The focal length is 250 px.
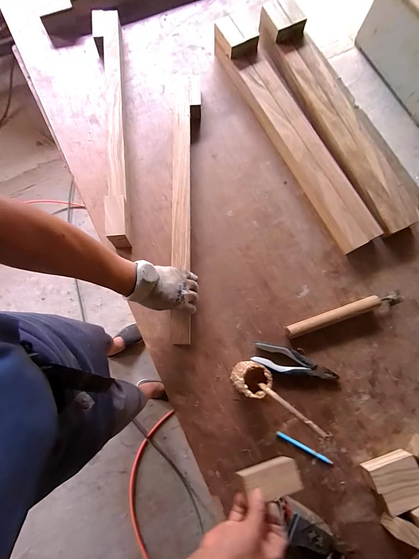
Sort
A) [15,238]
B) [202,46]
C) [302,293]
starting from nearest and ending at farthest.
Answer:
[15,238] < [302,293] < [202,46]

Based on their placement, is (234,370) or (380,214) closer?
(234,370)

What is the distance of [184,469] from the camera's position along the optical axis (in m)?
1.220

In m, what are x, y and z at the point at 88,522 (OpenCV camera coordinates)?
(-0.609, 1.221, 1.151)

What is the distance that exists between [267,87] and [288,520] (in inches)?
40.92

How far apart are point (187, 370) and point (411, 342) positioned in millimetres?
549

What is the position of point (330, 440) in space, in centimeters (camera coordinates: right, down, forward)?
(27.0, 36.3, 55.2)

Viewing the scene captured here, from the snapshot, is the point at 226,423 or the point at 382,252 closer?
the point at 226,423

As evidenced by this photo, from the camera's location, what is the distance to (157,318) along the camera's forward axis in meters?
0.587

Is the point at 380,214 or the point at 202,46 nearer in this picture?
the point at 380,214

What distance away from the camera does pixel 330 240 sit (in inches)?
26.50

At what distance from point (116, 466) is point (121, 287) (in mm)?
1282

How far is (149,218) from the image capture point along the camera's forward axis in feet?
2.188

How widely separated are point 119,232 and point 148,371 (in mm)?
982

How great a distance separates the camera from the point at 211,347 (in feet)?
1.919

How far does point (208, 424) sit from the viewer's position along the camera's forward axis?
53.7cm

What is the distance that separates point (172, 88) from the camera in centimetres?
79.0

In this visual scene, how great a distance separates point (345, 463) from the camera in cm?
54.3

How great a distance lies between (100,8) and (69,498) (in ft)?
6.605

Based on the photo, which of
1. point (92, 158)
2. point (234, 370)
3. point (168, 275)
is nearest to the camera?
point (168, 275)

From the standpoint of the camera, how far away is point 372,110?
1854mm

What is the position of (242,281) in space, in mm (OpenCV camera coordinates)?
(80, 8, 636)

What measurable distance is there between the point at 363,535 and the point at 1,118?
284.7 centimetres
